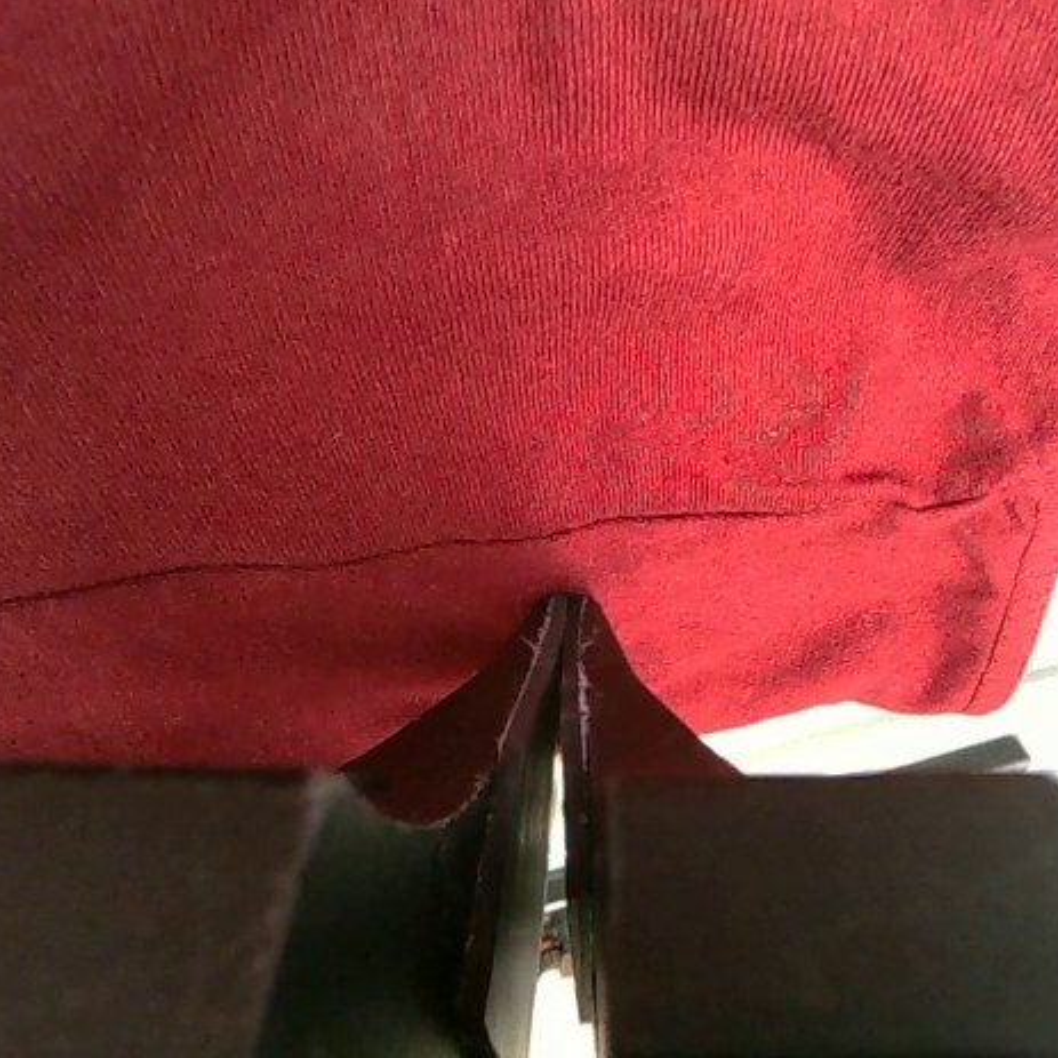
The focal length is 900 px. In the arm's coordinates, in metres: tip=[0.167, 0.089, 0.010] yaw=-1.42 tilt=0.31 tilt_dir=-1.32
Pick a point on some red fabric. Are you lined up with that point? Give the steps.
Red fabric: pixel (337, 314)
Going straight down, the gripper lands at: (566, 622)
Gap right in the image ≈ -0.023 m
Gap up in the image ≈ 0.065 m
Image right, in the arm's axes = (cos(yaw), sin(yaw)) = (cos(-1.42), sin(-1.42)) = (0.150, -0.989)
Image up, in the arm's axes = (-sin(yaw), cos(yaw)) = (0.989, 0.150)
Move = gap right · image right + gap up · image up = -0.023 · (0.150, -0.989) + 0.065 · (0.989, 0.150) = (0.061, 0.032) m
New position = tip + move = (0.167, 0.089) + (0.061, 0.032) = (0.228, 0.121) m
Length of the move = √(0.061² + 0.032²) = 0.069 m
Lined up (within 0.02 m)? 0.069 ≥ 0.02, so no
